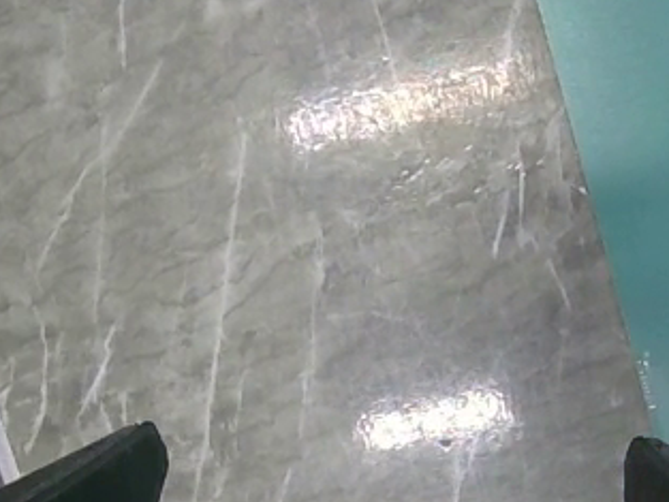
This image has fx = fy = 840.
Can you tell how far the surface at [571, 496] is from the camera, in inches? It's 12.2 in away.
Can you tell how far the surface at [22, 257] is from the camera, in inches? It's 13.6 in away.
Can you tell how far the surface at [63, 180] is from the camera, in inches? It's 13.3 in away.
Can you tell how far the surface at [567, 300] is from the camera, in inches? It's 12.0 in away.
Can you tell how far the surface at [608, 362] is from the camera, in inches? It's 11.9 in away.
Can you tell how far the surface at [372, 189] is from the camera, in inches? It's 12.4 in away.
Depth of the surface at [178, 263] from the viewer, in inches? The camera is 13.1 in from the surface at [178, 263].
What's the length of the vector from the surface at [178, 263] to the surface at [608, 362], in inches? Just about 6.6 in.
